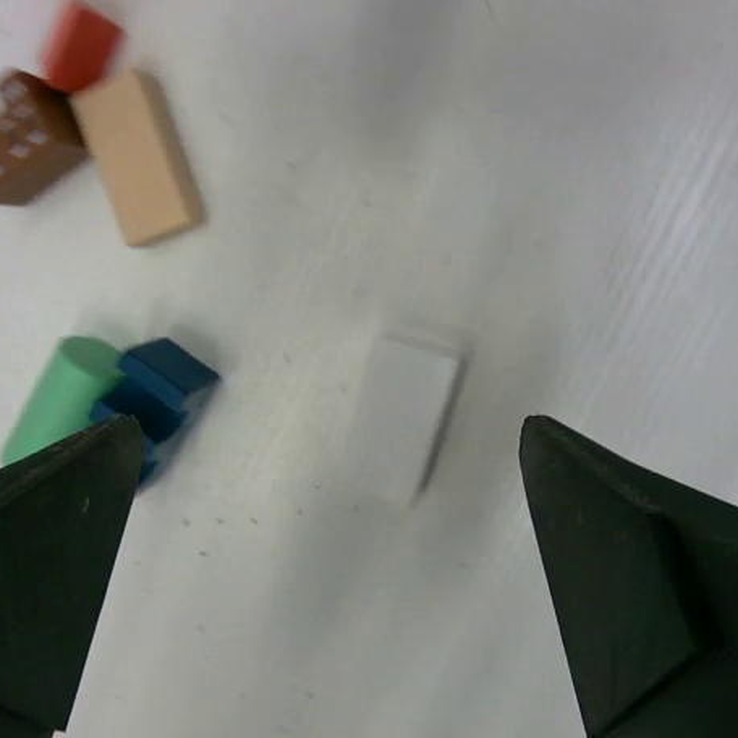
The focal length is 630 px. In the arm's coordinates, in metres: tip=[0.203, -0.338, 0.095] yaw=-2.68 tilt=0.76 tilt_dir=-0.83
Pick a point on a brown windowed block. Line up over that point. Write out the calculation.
Brown windowed block: pixel (8, 159)
Spot straight below the gripper: (400, 386)
Offset right in the image ≈ -0.141 m
Offset up in the image ≈ 0.086 m
Image right, in the arm's axes = (cos(yaw), sin(yaw)) = (cos(-2.68), sin(-2.68)) = (-0.895, -0.445)
Image up, in the arm's axes = (-sin(yaw), cos(yaw)) = (0.445, -0.895)
Move = offset right × image right + offset up × image up = -0.141 × (-0.895, -0.445) + 0.086 × (0.445, -0.895) = (0.164, -0.014) m
New position = tip + move = (0.203, -0.338) + (0.164, -0.014) = (0.367, -0.352) m
Length of the move = √(0.164² + (-0.014)²) = 0.165 m
Lined up already (within 0.02 m)? 0.165 ≥ 0.02, so no
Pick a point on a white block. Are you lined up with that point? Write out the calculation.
White block: pixel (407, 390)
Spot straight below the gripper: (400, 386)
Offset right in the image ≈ 0.004 m
Offset up in the image ≈ -0.002 m
Image right, in the arm's axes = (cos(yaw), sin(yaw)) = (cos(-2.68), sin(-2.68)) = (-0.895, -0.445)
Image up, in the arm's axes = (-sin(yaw), cos(yaw)) = (0.445, -0.895)
Move = offset right × image right + offset up × image up = 0.004 × (-0.895, -0.445) + (-0.002) × (0.445, -0.895) = (-0.004, 0.000) m
New position = tip + move = (0.203, -0.338) + (-0.004, 0.000) = (0.199, -0.338) m
Length of the move = √((-0.004)² + 0.000²) = 0.004 m
Lined up (within 0.02 m)? 0.004 < 0.02, so yes
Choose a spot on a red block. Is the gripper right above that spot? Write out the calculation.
Red block: pixel (83, 41)
Spot straight below the gripper: (400, 386)
Offset right in the image ≈ -0.113 m
Offset up in the image ≈ 0.128 m
Image right, in the arm's axes = (cos(yaw), sin(yaw)) = (cos(-2.68), sin(-2.68)) = (-0.895, -0.445)
Image up, in the arm's axes = (-sin(yaw), cos(yaw)) = (0.445, -0.895)
Move = offset right × image right + offset up × image up = -0.113 × (-0.895, -0.445) + 0.128 × (0.445, -0.895) = (0.158, -0.064) m
New position = tip + move = (0.203, -0.338) + (0.158, -0.064) = (0.361, -0.402) m
Length of the move = √(0.158² + (-0.064)²) = 0.170 m
Lined up (within 0.02 m)? 0.170 ≥ 0.02, so no
